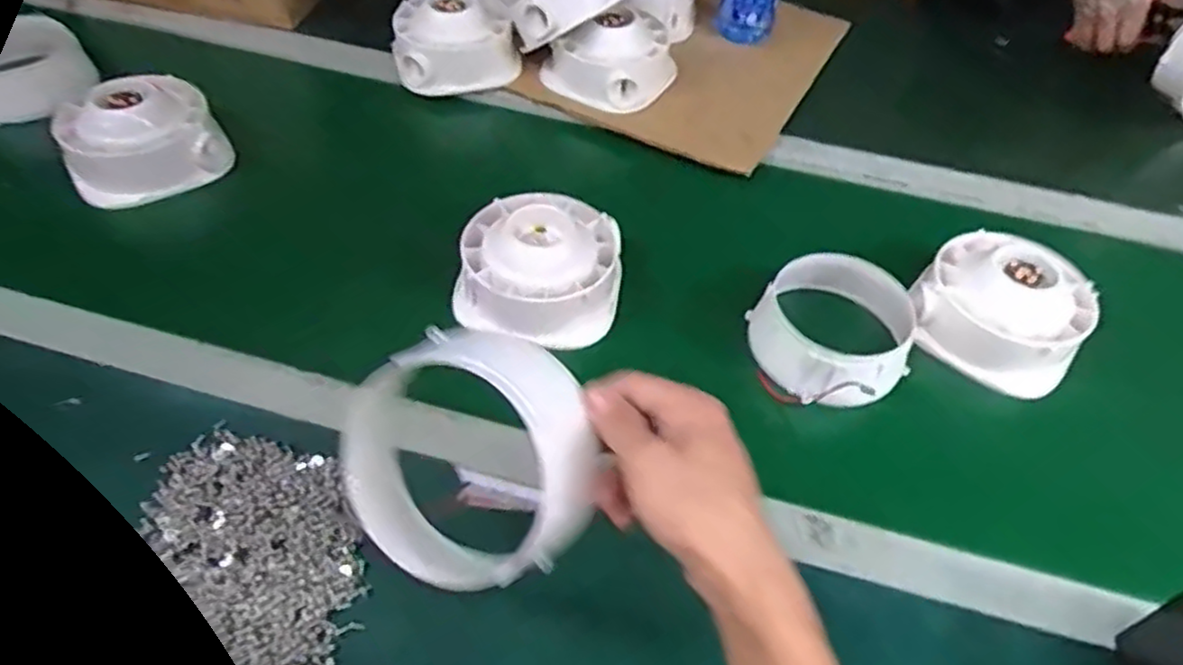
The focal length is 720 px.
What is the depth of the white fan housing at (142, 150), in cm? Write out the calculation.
Endpoints: (66, 170), (210, 108)
Actual size ≈ 17.2 cm
Size in the image = sqrt((210 - 66)^2 + (170 - 108)^2) = 157 px
Depth = focal length * actual size / size in the image = 720 * 17.2 / 157 = 78.9 cm
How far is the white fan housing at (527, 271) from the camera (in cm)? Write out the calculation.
Endpoints: (456, 278), (622, 277)
Actual size ≈ 14.4 cm
Size in the image = sqrt((622 - 456)^2 + (278 - 277)^2) = 166 px
Depth = focal length * actual size / size in the image = 720 * 14.4 / 166 = 62.5 cm
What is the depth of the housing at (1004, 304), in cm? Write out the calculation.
Endpoints: (921, 273), (1072, 363)
Actual size ≈ 14.9 cm
Size in the image = sqrt((1072 - 921)^2 + (363 - 273)^2) = 176 px
Depth = focal length * actual size / size in the image = 720 * 14.9 / 176 = 61.0 cm
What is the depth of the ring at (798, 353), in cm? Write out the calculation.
Endpoints: (746, 329), (915, 329)
Actual size ≈ 13.6 cm
Size in the image = 915 - 746 = 169 px
Depth = focal length * actual size / size in the image = 720 * 13.6 / 169 = 57.9 cm
